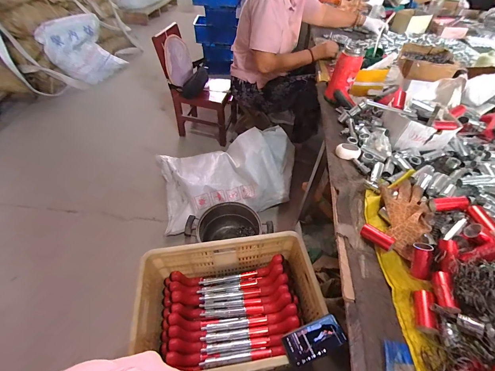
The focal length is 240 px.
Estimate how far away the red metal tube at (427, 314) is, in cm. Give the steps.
Opposite edges: (423, 289), (427, 332)
Actual span across the view ≈ 7.4 cm
Apparent span = sqrt((427 - 423)^2 + (332 - 289)^2) = 43 px
Distance from the camera = focal length * actual span / apparent span = 240 * 7.4 / 43 = 41.3 cm
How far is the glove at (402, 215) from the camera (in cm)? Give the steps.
Opposite edges: (399, 184), (410, 259)
Actual span across the view ≈ 16.7 cm
Apparent span = sqrt((410 - 399)^2 + (259 - 184)^2) = 76 px
Distance from the camera = focal length * actual span / apparent span = 240 * 16.7 / 76 = 52.7 cm
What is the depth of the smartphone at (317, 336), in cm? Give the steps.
Opposite edges: (286, 353), (341, 327)
Actual span across the view ≈ 15.7 cm
Apparent span = sqrt((341 - 286)^2 + (353 - 327)^2) = 61 px
Distance from the camera = focal length * actual span / apparent span = 240 * 15.7 / 61 = 61.8 cm
